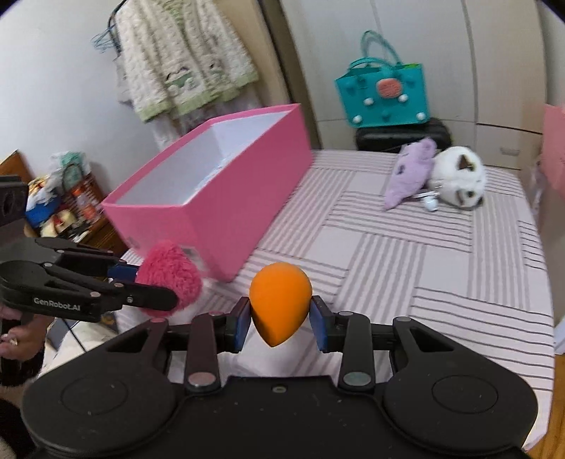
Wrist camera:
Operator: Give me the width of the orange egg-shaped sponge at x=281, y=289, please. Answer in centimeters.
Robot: I'd estimate 3.9 centimeters.
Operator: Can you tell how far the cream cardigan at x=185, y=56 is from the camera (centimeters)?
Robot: Approximately 80.1 centimeters.
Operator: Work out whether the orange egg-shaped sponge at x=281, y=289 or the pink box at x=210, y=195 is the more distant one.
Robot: The pink box is further.
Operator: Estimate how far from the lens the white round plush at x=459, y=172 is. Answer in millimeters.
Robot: It's about 239 millimeters away.
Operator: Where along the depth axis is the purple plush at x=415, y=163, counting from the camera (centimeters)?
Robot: Somewhere near 27.2 centimeters.
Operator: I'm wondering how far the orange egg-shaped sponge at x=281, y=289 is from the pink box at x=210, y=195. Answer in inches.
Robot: ~5.8 inches
